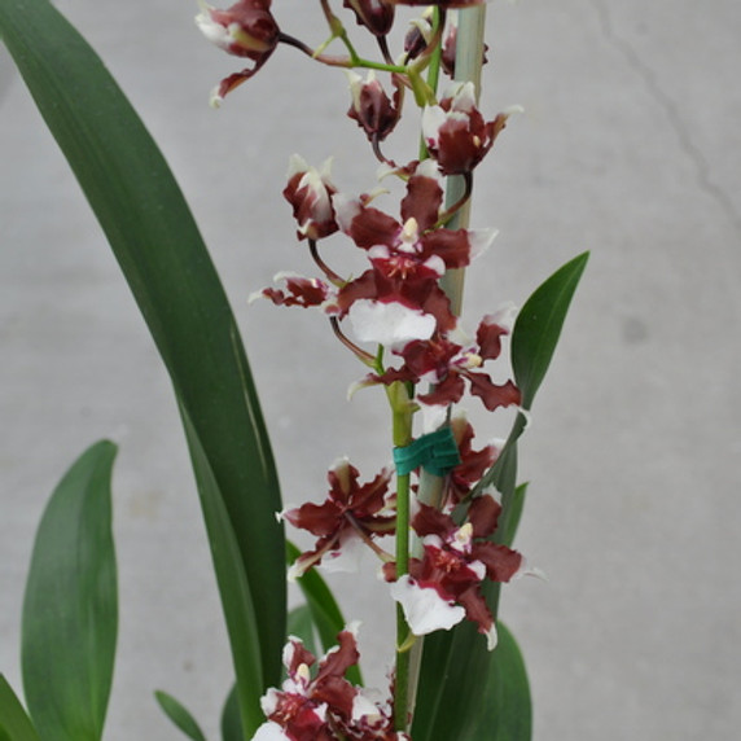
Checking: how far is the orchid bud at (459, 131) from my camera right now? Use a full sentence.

In camera coordinates, the orchid bud at (459, 131) has a depth of 391 millimetres.

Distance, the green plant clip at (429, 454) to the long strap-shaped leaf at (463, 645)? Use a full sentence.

In the real scene, the green plant clip at (429, 454) and the long strap-shaped leaf at (463, 645) are separated by 69 millimetres, point to point.

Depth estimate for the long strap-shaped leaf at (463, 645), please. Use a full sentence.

From the look of it, the long strap-shaped leaf at (463, 645) is 483 millimetres from the camera.

